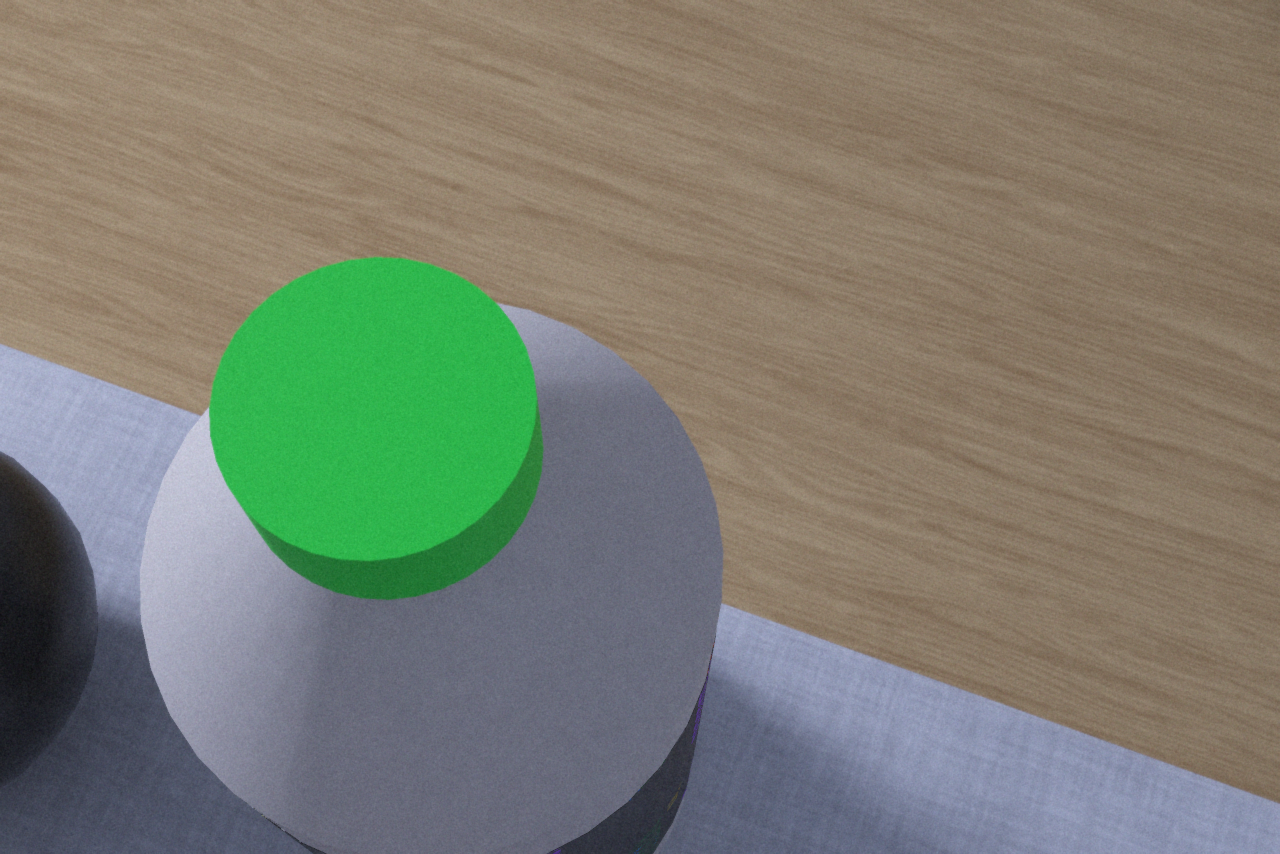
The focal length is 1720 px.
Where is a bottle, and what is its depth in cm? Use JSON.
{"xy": [435, 576], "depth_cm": 16.0}
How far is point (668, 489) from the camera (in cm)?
19.8
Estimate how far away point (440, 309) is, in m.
0.161
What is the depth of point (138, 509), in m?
0.328
